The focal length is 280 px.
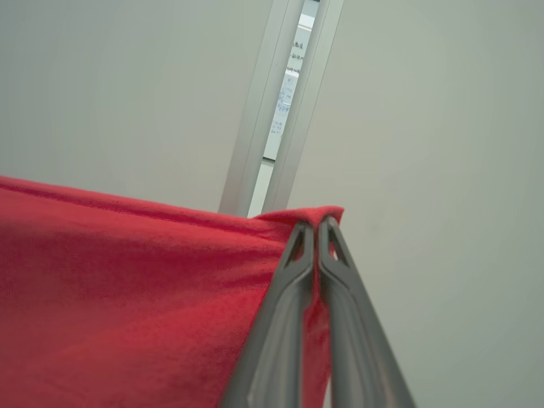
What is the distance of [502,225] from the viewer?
0.344 meters

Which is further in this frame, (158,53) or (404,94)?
(158,53)

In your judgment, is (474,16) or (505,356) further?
(505,356)

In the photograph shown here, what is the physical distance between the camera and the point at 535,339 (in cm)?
35.4

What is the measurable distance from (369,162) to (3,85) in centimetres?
49.6

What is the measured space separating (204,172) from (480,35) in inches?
15.87

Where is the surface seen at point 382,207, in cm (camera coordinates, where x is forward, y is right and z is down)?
(36.1, 14.8, 0.5)

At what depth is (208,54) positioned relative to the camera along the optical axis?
0.371m

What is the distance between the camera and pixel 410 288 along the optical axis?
14.45 inches

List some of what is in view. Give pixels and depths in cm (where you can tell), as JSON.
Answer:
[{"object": "metal wall strip", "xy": [263, 107], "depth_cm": 36.7}, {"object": "red cloth", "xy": [85, 284]}]

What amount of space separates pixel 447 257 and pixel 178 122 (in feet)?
1.335

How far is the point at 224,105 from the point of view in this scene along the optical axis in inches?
14.75

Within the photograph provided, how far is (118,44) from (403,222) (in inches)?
17.40

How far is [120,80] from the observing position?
0.383 metres

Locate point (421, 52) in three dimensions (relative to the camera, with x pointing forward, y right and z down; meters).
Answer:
(0.337, 0.193, -0.197)

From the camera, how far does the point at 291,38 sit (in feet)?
1.164

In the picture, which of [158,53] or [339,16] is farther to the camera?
[158,53]

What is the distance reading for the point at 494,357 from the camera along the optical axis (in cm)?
36.3
